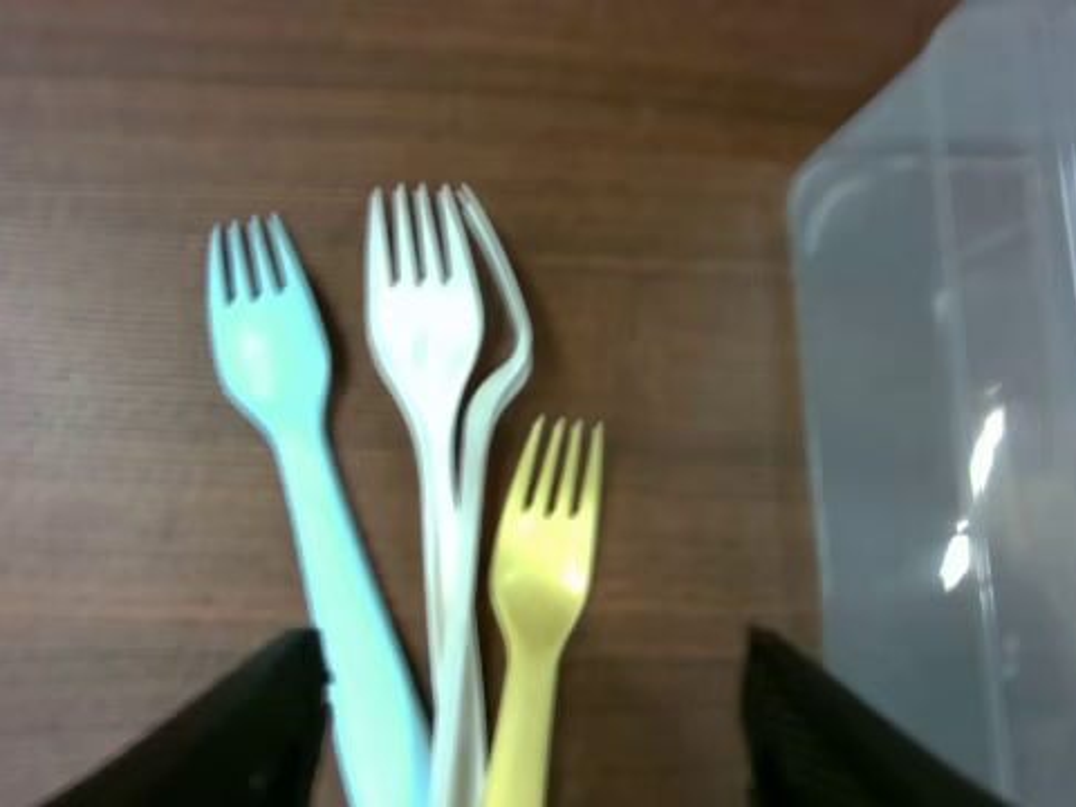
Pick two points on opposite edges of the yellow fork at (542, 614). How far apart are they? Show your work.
Actual size ≈ 2.1 cm
Opposite edges: (494, 608), (574, 619)
Apparent size = √((574 - 494)² + (619 - 608)²) = 81 px
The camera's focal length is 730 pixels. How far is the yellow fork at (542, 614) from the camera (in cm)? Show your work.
Depth = focal length × actual size / apparent size = 730 × 2.1 / 81 = 18.9 cm
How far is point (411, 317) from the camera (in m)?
0.175
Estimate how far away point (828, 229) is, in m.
0.215
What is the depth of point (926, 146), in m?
0.224
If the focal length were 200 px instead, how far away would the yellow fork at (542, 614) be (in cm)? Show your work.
Depth = focal length × actual size / apparent size = 200 × 2.1 / 81 = 5.2 cm
